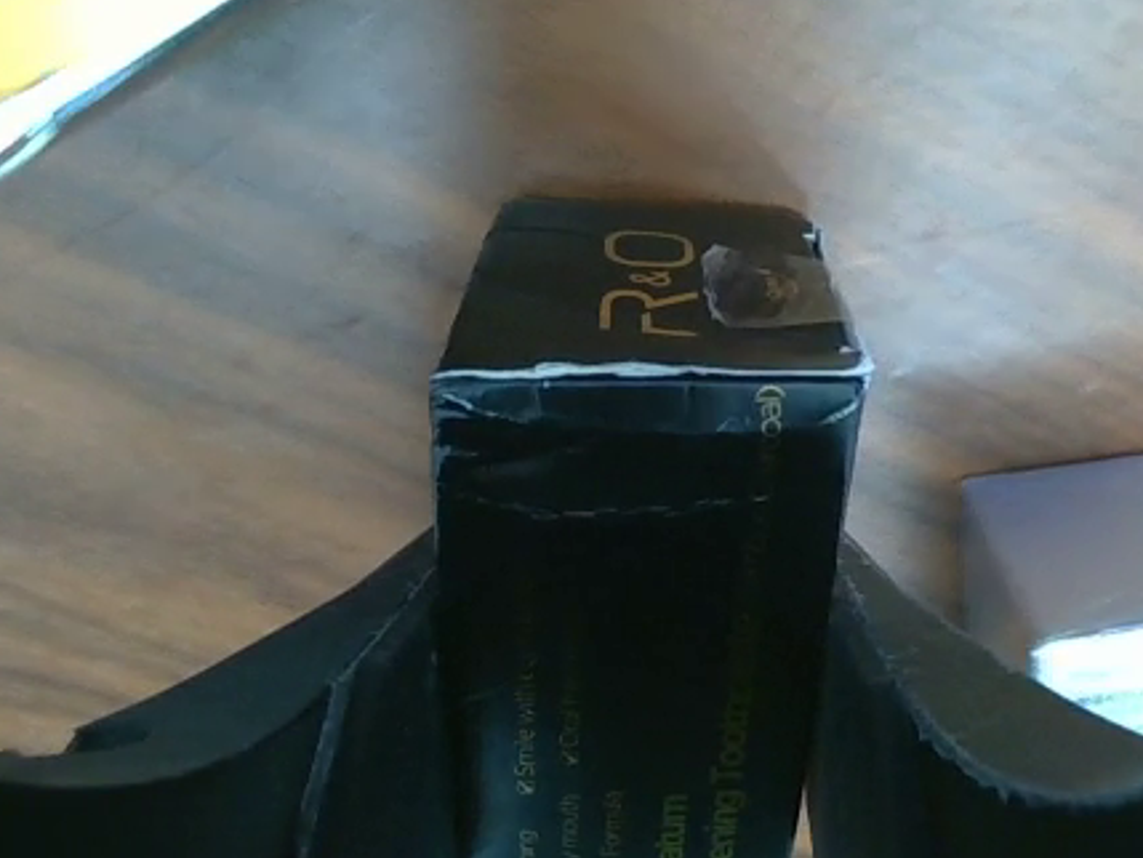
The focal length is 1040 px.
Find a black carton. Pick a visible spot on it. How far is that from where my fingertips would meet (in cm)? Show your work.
Where the fingertips would meet: pixel (644, 526), depth ≈ 14.8 cm
Black carton: pixel (646, 387), depth ≈ 9.3 cm
Forward = object depth - fingertip depth = 9.3 - 14.8 = -5.5 cm
Right of the fingertips ≈ 0.3 cm
Down from the fingertips ≈ -2.1 cm
Straight-line distance = √(forward² + right² + down²) = √((-5.5)² + 0.3² + (-2.1)²) = 5.9 cm
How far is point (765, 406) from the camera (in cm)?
9.5
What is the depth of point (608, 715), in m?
0.109
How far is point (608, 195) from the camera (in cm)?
13.7
